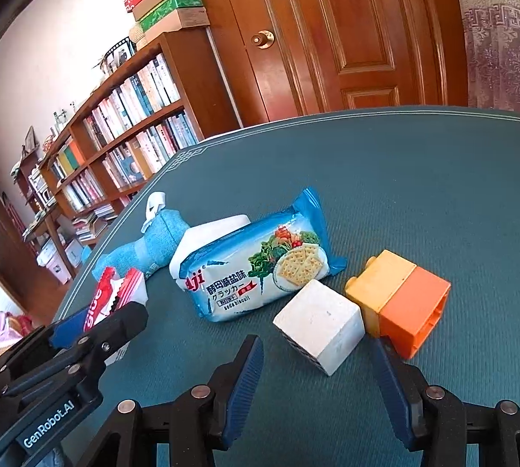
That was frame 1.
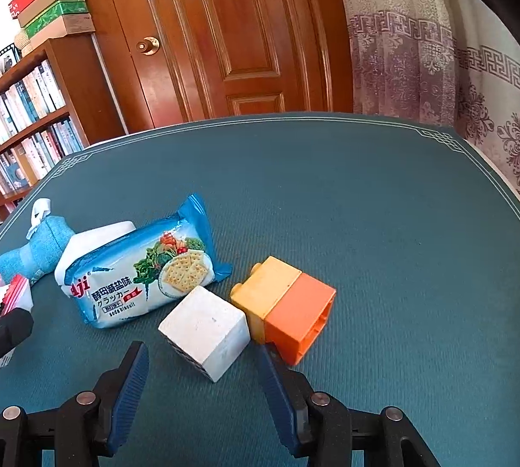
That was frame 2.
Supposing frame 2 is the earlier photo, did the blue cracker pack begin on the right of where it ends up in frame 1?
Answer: no
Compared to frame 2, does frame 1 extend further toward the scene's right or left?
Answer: left
